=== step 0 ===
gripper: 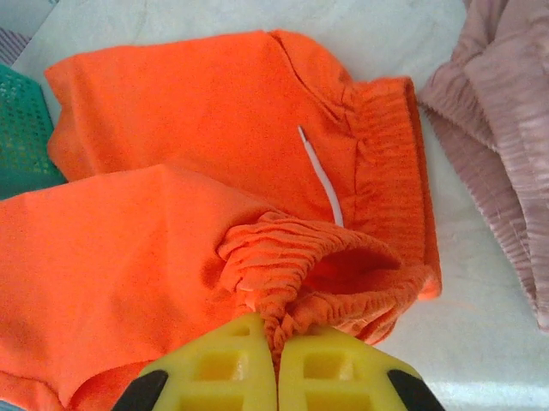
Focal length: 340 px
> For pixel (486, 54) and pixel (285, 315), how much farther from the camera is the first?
8.5 centimeters.
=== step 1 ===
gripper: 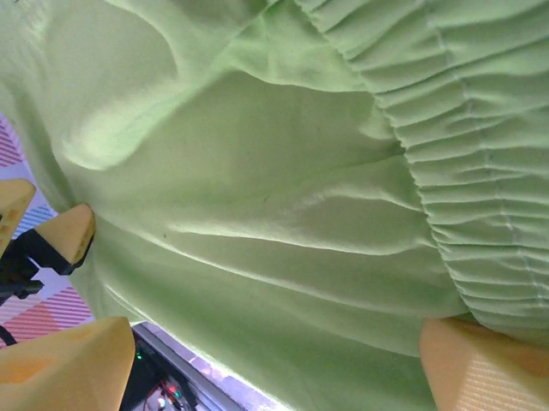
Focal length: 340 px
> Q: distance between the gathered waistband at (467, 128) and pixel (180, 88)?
9.2 centimeters.
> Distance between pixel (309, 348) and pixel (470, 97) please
10.4 centimeters.
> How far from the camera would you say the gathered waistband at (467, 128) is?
6.4 centimeters.
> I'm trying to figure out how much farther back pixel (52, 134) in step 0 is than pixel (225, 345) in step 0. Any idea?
40.0 centimeters.
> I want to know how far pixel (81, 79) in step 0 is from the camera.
41.2 centimeters.
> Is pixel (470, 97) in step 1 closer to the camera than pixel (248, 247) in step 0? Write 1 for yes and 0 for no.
1
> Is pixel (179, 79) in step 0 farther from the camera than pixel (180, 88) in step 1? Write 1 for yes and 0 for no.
1
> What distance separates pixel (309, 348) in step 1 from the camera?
13.0 centimeters.
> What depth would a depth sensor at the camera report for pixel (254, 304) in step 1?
15.1 centimeters.
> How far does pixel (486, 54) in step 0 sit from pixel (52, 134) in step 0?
51.7 centimeters.
